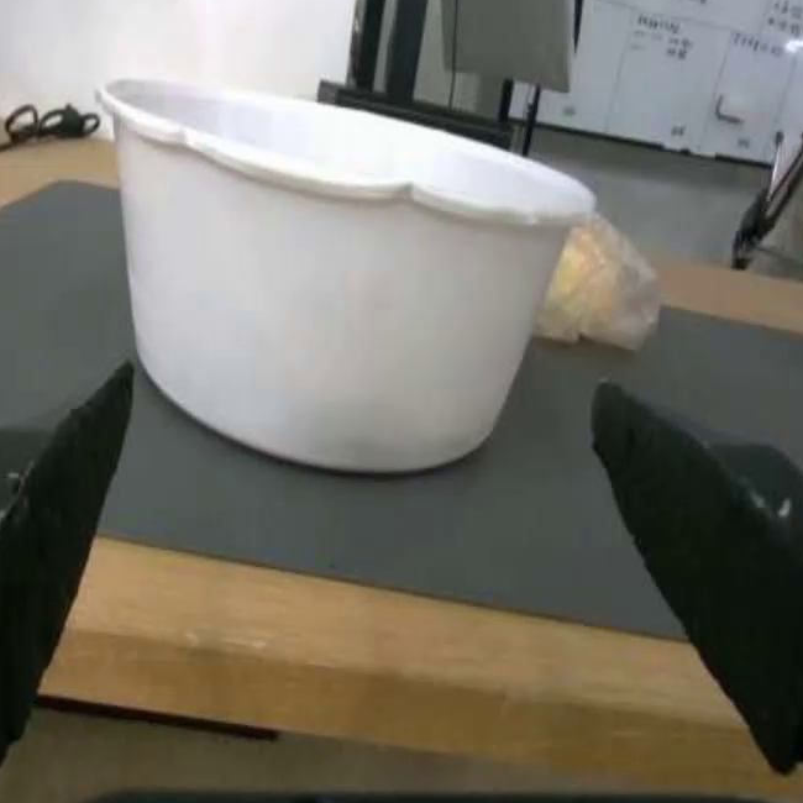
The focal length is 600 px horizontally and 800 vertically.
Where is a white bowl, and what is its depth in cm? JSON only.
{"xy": [341, 267], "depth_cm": 20.7}
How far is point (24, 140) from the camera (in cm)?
66.5
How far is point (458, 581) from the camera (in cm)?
22.2
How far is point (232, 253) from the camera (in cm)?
21.1
